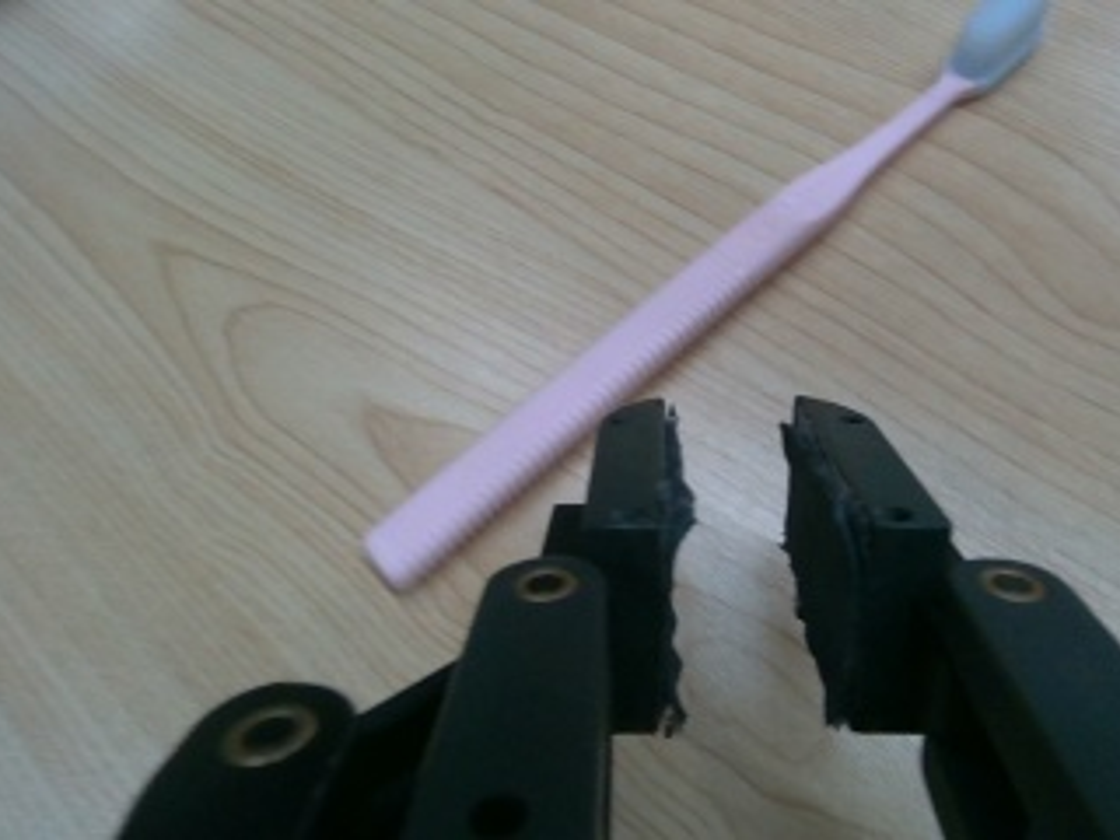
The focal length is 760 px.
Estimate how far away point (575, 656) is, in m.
0.062
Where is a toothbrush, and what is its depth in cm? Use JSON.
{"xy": [467, 495], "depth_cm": 13.4}
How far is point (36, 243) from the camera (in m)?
0.178
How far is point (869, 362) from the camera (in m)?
0.145
